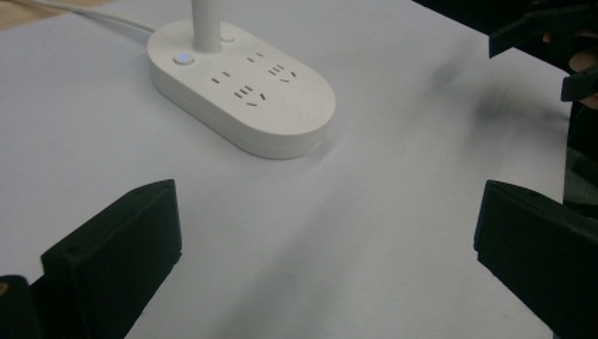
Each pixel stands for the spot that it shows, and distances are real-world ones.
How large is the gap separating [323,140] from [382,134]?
6.2cm

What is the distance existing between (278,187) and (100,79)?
185 millimetres

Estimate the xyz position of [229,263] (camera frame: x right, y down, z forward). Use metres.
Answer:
(-0.044, 0.059, 0.193)

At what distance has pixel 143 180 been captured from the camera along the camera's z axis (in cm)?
21.5

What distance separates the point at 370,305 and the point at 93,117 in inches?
9.72

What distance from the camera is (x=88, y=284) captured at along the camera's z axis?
55 millimetres

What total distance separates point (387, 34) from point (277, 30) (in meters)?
0.156

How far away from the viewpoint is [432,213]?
0.817 feet

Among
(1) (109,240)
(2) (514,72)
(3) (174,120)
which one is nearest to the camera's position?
(1) (109,240)

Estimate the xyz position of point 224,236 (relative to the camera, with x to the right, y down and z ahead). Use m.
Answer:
(-0.049, 0.044, 0.203)

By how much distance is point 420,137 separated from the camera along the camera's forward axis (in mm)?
303

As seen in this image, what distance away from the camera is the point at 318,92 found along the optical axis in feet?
0.865

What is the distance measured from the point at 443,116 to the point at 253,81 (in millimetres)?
210

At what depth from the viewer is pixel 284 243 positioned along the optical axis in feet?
0.684

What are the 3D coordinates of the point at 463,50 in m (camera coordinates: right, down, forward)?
(0.235, -0.171, 0.435)

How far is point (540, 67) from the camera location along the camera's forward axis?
45.0 centimetres

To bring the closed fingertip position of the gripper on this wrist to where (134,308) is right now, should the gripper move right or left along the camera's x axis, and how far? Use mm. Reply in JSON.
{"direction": "left", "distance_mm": 46}

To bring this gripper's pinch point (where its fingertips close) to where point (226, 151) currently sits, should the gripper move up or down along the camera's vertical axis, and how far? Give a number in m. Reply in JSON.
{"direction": "up", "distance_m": 0.022}

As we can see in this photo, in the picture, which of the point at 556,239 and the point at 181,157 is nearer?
the point at 556,239

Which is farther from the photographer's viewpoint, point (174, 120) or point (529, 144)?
point (529, 144)

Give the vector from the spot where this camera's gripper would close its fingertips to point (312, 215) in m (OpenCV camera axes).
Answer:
(0.000, 0.026, 0.112)

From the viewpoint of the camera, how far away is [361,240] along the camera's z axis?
22.1 cm

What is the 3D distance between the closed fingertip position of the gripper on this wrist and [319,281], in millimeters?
106

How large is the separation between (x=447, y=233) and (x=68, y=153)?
0.290 m

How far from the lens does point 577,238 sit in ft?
0.203

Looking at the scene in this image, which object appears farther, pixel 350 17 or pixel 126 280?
pixel 350 17

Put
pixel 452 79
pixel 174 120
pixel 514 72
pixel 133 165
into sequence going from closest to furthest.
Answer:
1. pixel 133 165
2. pixel 174 120
3. pixel 452 79
4. pixel 514 72
